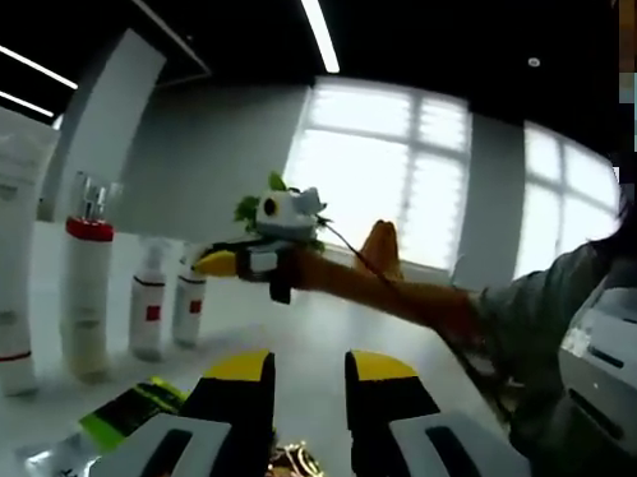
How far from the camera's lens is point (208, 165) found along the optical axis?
107.56 inches

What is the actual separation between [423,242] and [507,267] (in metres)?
0.858

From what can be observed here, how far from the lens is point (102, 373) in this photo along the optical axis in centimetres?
16.9

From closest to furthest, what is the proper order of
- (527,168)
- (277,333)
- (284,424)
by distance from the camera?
(284,424)
(277,333)
(527,168)

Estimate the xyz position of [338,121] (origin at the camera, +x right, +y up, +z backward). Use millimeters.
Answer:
(216, 1170, -2546)

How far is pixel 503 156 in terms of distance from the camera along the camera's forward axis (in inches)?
82.41

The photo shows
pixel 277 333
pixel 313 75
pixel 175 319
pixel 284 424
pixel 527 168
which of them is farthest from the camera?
pixel 313 75

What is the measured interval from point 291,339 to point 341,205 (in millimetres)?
2113

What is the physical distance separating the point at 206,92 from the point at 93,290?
3.501 metres

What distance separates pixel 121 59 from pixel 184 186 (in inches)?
65.95

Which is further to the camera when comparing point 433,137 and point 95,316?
point 433,137

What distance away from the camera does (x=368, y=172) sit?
7.997 feet

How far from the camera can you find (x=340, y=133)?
8.288 ft

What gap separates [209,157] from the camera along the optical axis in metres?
2.742

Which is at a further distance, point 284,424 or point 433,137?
point 433,137

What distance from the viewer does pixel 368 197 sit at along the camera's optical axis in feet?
7.937

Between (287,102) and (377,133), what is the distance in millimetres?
1021

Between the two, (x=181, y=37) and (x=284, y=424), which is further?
(x=181, y=37)

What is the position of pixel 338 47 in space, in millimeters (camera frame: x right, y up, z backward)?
(241, 1981, -2313)

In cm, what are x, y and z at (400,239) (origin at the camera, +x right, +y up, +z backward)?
(72.1, -0.9, -231.9)

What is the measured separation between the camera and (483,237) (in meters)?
2.092

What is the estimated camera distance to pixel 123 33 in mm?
1608

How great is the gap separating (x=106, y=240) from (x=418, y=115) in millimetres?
2756
